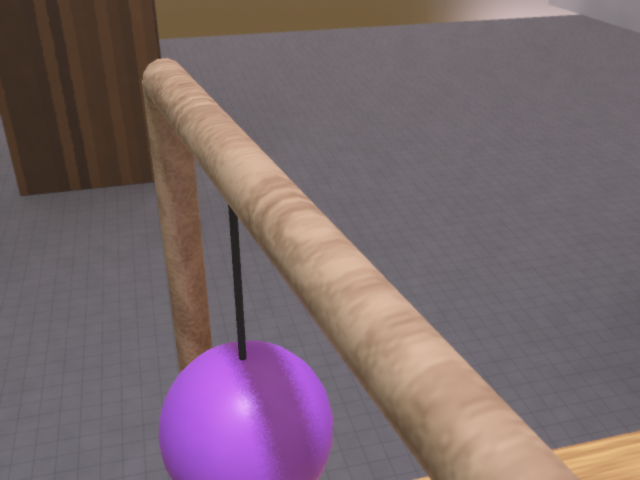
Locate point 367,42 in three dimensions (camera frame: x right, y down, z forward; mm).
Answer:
(303, -1260, 4370)

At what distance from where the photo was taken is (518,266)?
211.5cm

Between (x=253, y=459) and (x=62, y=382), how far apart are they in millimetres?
1604

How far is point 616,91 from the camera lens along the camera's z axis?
3.56 metres

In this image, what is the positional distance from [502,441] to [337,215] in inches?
90.84

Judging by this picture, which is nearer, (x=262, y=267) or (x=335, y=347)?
(x=335, y=347)

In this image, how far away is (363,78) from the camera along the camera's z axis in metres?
3.73

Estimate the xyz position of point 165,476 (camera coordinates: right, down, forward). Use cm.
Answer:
(-32.0, 48.9, 141.7)

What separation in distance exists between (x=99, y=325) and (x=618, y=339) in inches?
54.55

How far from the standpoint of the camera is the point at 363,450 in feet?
4.86

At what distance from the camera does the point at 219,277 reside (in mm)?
2052

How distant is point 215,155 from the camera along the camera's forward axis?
0.17m

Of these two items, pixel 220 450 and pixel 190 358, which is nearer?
pixel 220 450

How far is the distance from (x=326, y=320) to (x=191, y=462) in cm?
10.6

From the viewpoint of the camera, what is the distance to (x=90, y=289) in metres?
1.99

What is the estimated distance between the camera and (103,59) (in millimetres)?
2334

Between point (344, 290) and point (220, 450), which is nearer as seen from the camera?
point (344, 290)
